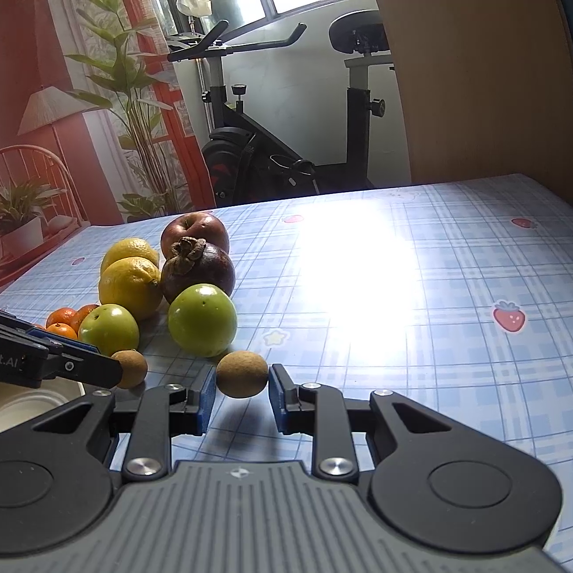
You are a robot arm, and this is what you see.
Operator: If a card slides sideways across the lens and the orange seen at [64, 315] is still visible after the green fruit seen at [201, 315] is hidden, which side did the card come from, right or left?
Robot: right
Operator: Of the orange seen at [64, 315] and the apple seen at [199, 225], how many sit further left in the photo than the apple: none or one?
Robot: one
Operator: Tapping the apple on its left edge sends it which way, toward the centre or away from the centre of the image?
Robot: toward the centre
Operator: Assuming they are the same real size, which would fill less of this camera's frame, the green fruit seen at [201, 315] or the apple?
Robot: the apple
